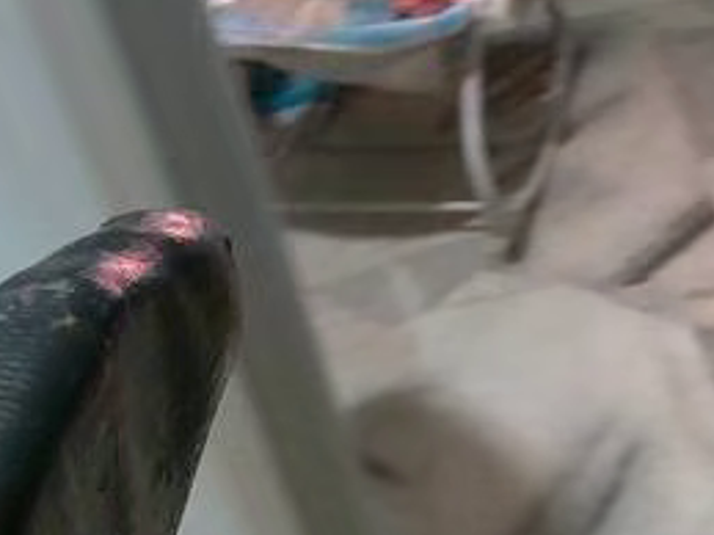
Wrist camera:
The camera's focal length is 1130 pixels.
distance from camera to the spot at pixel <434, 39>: 1.31m
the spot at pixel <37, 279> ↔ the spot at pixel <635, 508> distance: 1.05m
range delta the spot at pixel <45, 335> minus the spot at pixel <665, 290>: -1.24m
